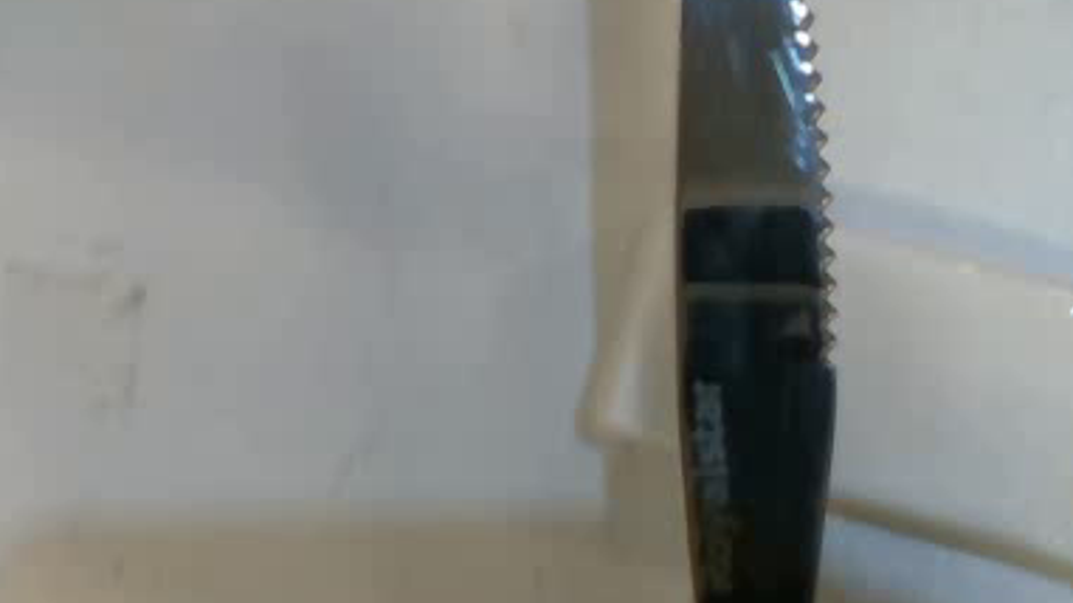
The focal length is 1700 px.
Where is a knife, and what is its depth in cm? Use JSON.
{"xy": [758, 359], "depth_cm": 16.0}
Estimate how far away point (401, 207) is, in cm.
21.9
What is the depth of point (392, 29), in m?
0.219
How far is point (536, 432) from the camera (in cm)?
21.8
